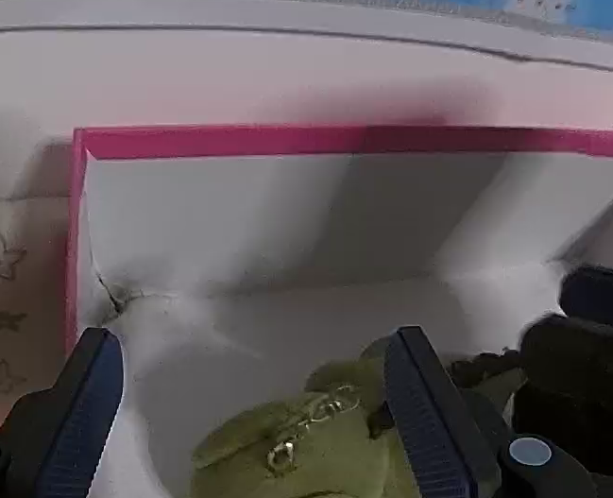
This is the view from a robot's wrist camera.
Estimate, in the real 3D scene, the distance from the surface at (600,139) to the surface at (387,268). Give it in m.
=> approx. 0.121 m
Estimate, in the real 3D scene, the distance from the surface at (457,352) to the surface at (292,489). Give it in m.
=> approx. 0.143 m
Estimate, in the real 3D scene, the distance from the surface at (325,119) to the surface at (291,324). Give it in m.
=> approx. 0.095 m
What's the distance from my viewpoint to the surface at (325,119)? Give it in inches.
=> approx. 9.3 in
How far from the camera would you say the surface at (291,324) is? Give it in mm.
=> approx. 268 mm
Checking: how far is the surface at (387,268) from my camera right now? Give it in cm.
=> approx. 28.5 cm
